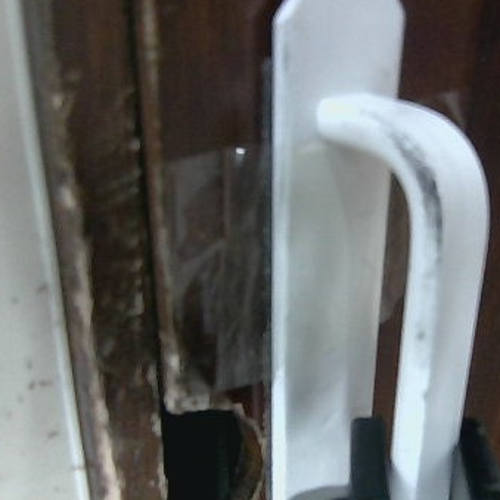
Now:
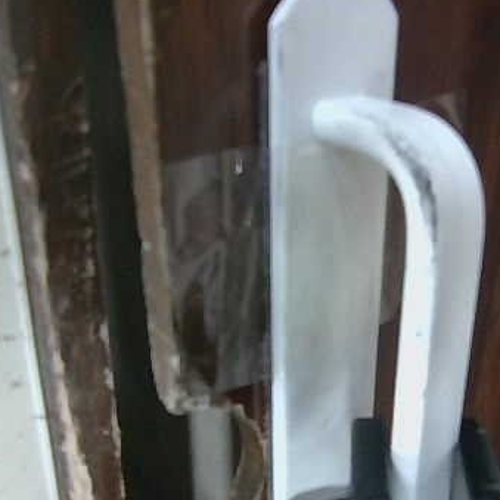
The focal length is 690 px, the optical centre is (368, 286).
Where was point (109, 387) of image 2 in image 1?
[156, 434]
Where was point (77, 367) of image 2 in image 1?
[122, 415]
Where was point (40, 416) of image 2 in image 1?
[79, 467]
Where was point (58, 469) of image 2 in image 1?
out of view
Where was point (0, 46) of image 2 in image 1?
[41, 52]
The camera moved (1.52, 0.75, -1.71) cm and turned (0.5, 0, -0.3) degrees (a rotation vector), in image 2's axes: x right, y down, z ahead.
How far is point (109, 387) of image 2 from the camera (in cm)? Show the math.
Match in image 1: (156, 434)
Lens distortion: small
Corrected for the turn = (156, 434) rotated by (-0.5, 0, 0.3) degrees = (155, 439)
Disparity in y = 439 - 387 = 52 px
Pixels from centre = 439 - 286 = 153 px
Depth = (focal length * move down - pixels from centre * move ahead) / disparity = (690 * 0.75 - 153 * (-1.71)) / 52 = (517.5 - (-261.63)) / 52 = 779.13 / 52 = 15.0 cm
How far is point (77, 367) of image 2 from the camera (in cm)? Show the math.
Match in image 1: (122, 415)
Lens distortion: small
Corrected for the turn = (122, 415) rotated by (-0.5, 0, 0.3) degrees = (121, 420)
Disparity in y = 420 - 367 = 53 px
Pixels from centre = 420 - 286 = 134 px
Depth = (focal length * move down - pixels from centre * move ahead) / disparity = (690 * 0.75 - 134 * (-1.71)) / 53 = (517.5 - (-229.14)) / 53 = 746.64 / 53 = 14.1 cm
